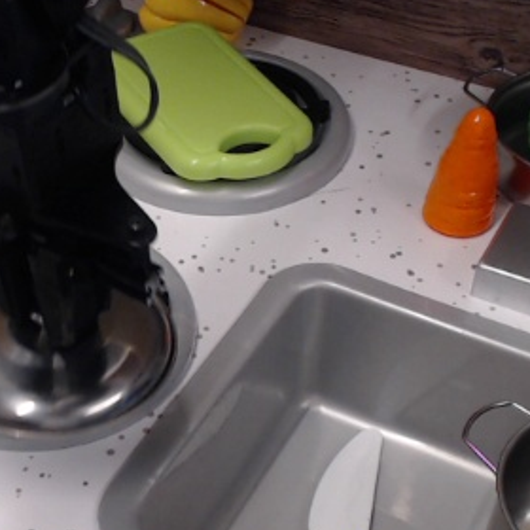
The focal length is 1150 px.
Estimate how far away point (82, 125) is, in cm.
36.5
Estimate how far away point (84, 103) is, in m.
0.36
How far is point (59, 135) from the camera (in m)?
0.36
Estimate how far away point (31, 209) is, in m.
0.37
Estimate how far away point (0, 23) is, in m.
0.32
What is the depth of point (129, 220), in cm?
36.0
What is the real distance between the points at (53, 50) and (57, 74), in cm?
1.0
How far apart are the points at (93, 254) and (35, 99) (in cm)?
6.2
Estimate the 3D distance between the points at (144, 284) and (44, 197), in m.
0.04
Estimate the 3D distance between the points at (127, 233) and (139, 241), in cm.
0.5
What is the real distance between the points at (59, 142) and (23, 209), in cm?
2.5
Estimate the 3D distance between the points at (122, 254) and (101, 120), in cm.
4.4
